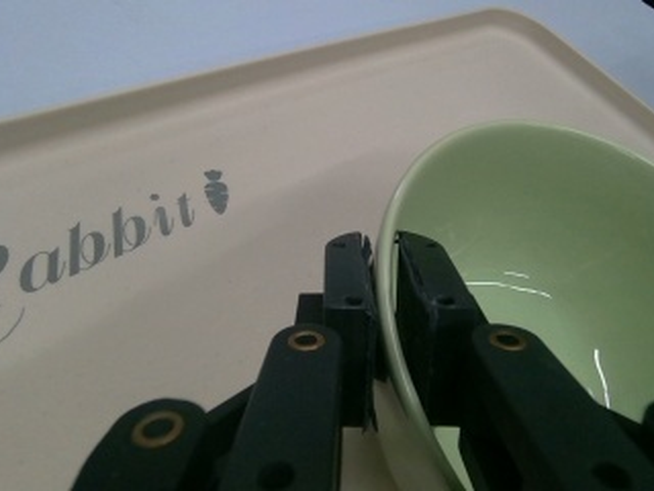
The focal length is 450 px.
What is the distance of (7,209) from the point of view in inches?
5.47

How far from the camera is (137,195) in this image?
154 mm

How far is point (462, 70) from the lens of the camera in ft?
0.829

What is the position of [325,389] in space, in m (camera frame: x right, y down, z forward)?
(0.000, 0.020, 0.060)

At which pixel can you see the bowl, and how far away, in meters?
(565,246), 0.141 meters

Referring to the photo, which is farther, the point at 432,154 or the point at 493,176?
the point at 493,176

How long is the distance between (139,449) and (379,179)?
0.150m

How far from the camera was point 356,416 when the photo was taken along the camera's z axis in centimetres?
7.7

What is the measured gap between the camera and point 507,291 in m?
0.154

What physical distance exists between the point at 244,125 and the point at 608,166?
0.433 ft

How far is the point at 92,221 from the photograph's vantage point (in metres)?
0.144

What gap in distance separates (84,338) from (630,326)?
164 mm

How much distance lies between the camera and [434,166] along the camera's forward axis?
10.1 cm

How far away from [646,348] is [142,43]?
0.748ft

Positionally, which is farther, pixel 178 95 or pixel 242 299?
pixel 178 95

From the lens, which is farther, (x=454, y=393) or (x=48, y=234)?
(x=48, y=234)

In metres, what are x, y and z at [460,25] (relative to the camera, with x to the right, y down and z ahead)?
(0.082, -0.134, 0.268)

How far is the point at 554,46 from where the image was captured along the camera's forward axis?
0.285 m
